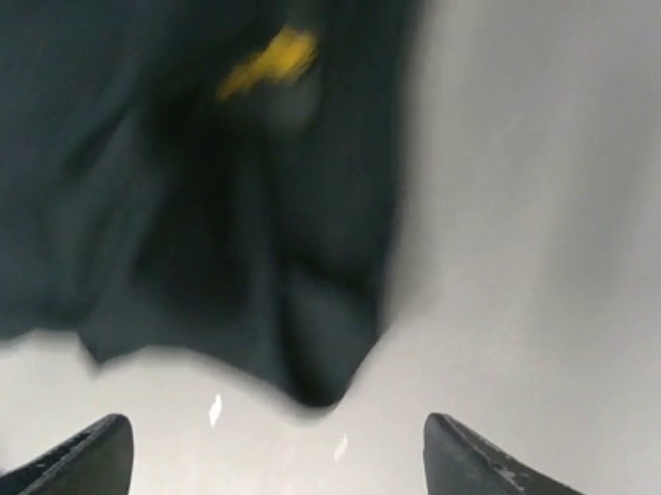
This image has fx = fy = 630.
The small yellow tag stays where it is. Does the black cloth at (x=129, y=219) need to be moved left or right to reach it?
right
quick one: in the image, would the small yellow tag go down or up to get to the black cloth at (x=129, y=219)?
down
